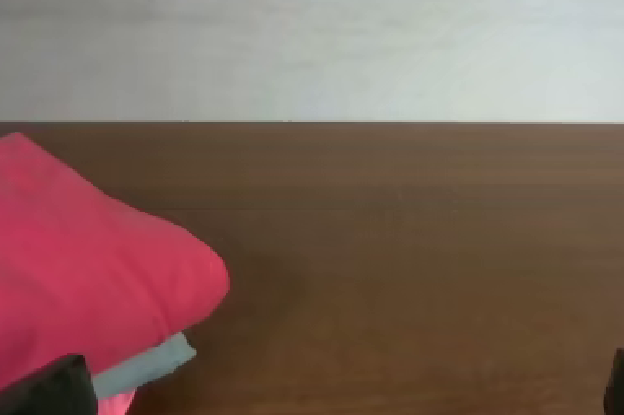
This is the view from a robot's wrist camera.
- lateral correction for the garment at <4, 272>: Left
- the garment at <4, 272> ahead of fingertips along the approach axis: 0.100 meters
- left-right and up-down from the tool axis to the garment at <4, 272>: Left: 0.137 meters, down: 0.046 meters
